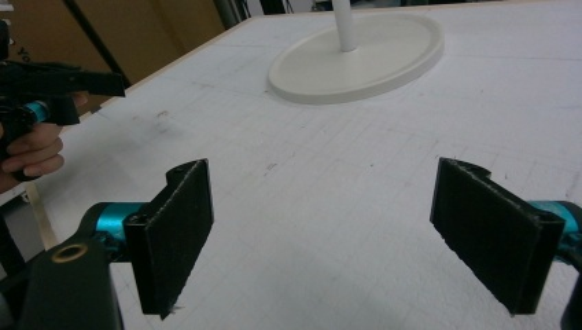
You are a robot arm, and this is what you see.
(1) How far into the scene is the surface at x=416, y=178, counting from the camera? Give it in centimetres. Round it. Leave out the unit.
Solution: 20
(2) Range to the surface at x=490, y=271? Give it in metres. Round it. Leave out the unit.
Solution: 0.07
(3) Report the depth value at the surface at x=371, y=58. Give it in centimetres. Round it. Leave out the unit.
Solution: 33
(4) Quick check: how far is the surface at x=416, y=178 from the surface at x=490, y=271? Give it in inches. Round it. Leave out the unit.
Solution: 5
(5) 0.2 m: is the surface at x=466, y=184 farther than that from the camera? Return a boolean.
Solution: False
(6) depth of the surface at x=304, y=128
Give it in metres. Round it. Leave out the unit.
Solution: 0.28
